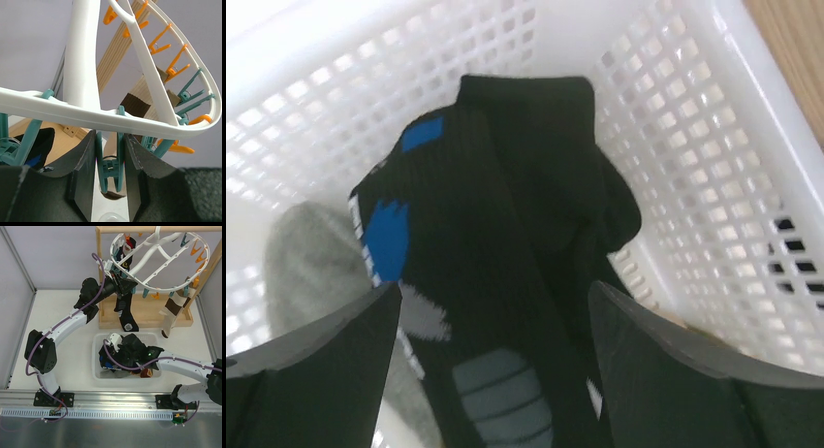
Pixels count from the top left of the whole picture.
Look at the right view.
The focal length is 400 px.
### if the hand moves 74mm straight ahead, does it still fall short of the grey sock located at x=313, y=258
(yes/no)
no

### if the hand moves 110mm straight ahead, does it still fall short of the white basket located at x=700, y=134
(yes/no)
no

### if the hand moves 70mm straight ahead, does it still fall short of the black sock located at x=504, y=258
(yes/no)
no

